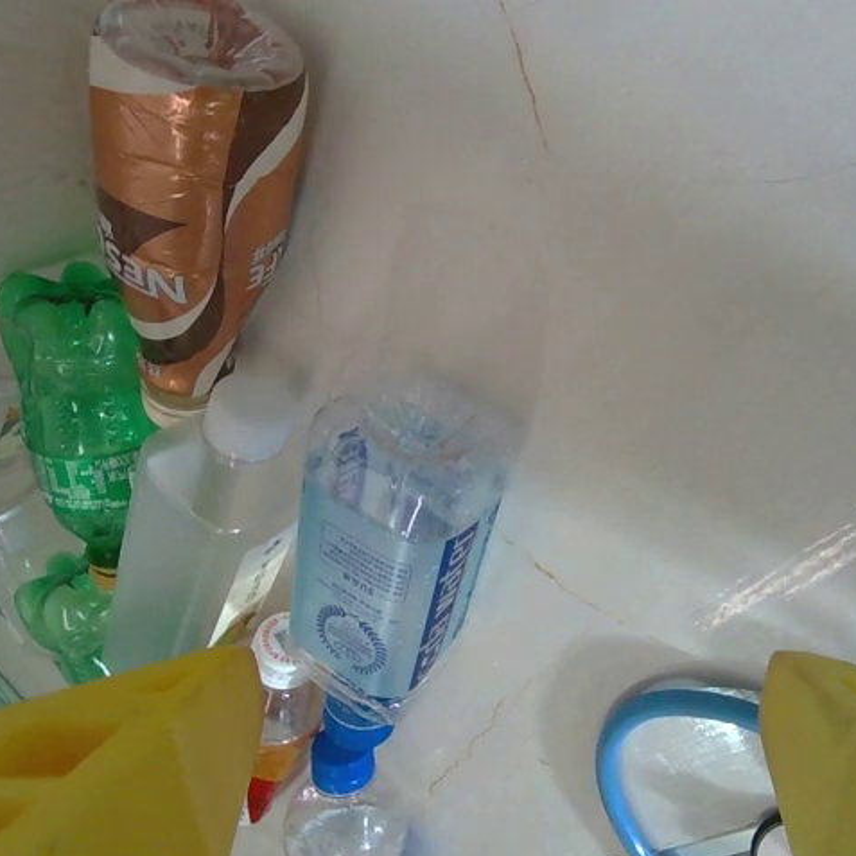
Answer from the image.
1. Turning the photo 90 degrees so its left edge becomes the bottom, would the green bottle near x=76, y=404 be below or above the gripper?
below
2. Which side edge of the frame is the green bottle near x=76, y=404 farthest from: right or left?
right
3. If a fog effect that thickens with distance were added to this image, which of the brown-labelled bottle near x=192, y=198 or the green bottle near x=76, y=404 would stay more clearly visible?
the brown-labelled bottle
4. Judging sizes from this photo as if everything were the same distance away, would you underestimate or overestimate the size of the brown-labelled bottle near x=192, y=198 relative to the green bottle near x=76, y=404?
overestimate
